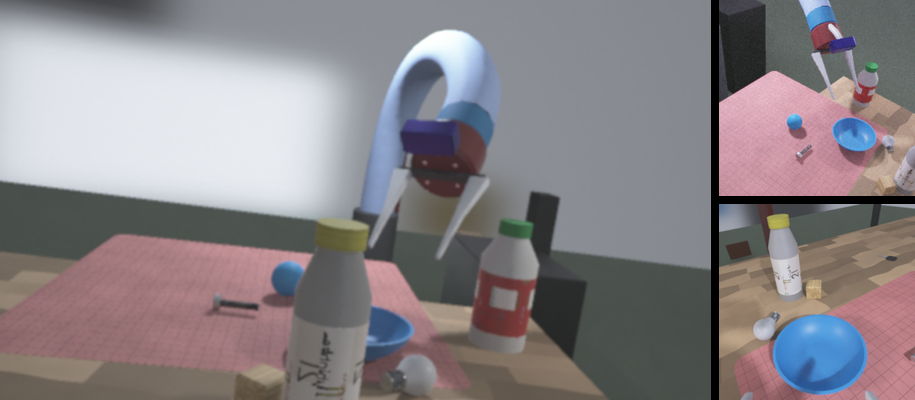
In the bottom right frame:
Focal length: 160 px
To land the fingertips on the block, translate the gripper 1.1 cm to the right, 6.5 cm up and 18.8 cm forward.
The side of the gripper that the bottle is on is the left.
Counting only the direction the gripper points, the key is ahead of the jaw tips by 30.5 cm.
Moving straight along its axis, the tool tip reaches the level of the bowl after 10.2 cm.
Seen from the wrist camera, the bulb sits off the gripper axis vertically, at 1.5 cm up.
